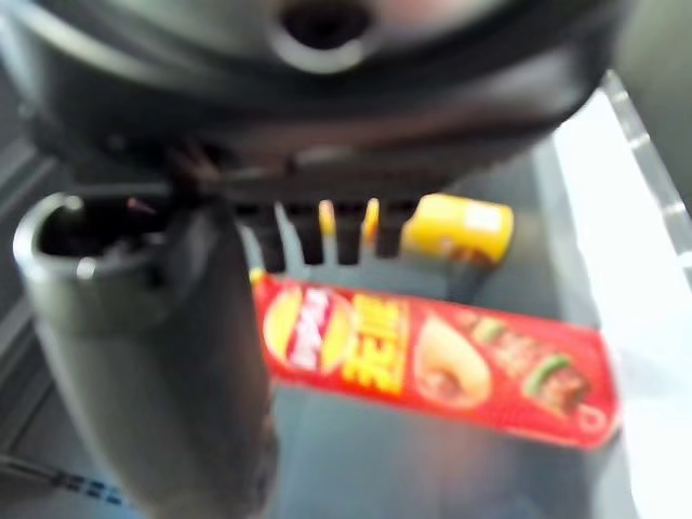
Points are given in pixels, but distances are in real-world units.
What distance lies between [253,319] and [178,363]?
0.067 feet

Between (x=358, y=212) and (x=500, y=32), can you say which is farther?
(x=358, y=212)

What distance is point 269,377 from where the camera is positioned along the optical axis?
9.1 cm

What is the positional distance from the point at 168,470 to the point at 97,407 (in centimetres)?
2.1

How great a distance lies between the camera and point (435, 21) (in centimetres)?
4.0

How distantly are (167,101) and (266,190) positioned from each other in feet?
0.07

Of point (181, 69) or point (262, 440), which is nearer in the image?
point (181, 69)

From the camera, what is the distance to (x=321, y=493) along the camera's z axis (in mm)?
317

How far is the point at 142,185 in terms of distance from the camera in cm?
5.4

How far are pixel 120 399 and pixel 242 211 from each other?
47 millimetres

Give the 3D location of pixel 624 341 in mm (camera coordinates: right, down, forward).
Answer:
(141, 35, 164)

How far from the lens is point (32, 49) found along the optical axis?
4.0cm

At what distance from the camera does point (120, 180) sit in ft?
0.17

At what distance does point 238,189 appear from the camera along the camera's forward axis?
0.06 meters

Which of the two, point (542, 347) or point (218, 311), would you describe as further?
point (542, 347)

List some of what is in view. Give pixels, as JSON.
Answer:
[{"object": "red chip can", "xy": [434, 362]}, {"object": "orange-yellow can", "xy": [454, 230]}]

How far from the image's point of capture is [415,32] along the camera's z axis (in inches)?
1.62

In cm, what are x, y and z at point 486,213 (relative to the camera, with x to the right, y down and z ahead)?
(12.5, -5.1, 28.8)
